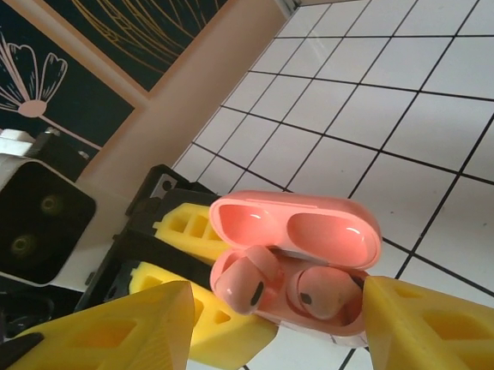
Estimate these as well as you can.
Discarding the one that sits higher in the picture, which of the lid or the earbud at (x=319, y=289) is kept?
the earbud
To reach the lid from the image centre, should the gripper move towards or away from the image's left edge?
away from
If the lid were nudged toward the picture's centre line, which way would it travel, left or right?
left
